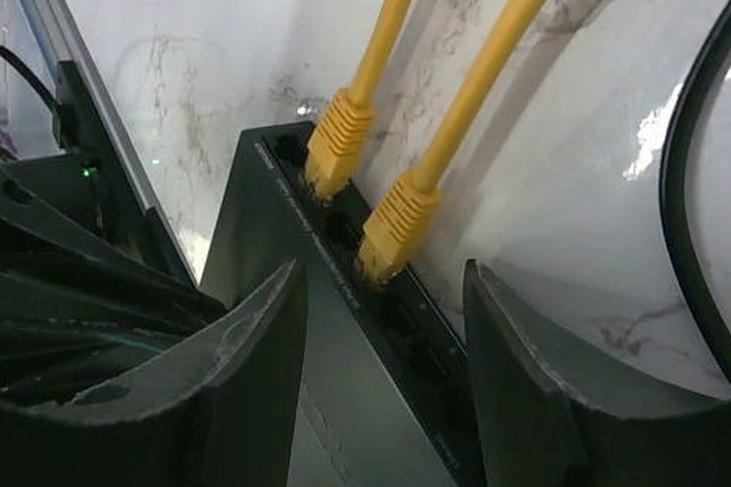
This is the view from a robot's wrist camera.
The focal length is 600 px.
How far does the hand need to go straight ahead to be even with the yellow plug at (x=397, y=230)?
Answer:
1cm
